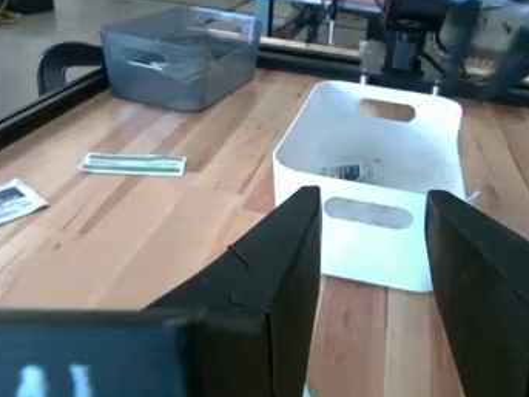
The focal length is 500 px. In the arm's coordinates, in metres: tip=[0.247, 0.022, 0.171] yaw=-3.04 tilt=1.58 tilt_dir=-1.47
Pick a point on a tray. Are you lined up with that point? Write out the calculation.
Tray: at (366, 155)
Spot straight below the gripper: below the image
Offset right in the image ~ 0.032 m
Offset up in the image ~ 0.374 m
Image right, in the arm's axes = (cos(yaw), sin(yaw)) = (cos(-3.04), sin(-3.04)) = (-0.995, -0.101)
Image up, in the arm's axes = (-sin(yaw), cos(yaw)) = (0.101, -0.995)
Move = offset right * image right + offset up * image up = 0.032 * (-0.995, -0.101) + 0.374 * (0.101, -0.995) = (0.006, -0.375) m
New position = tip + move = (0.247, 0.022) + (0.006, -0.375) = (0.253, -0.353) m
Distance to move = sqrt(0.006**2 + (-0.375)**2) = 0.375 m
Lined up (within 0.02 m)? 0.375 >= 0.02, so no
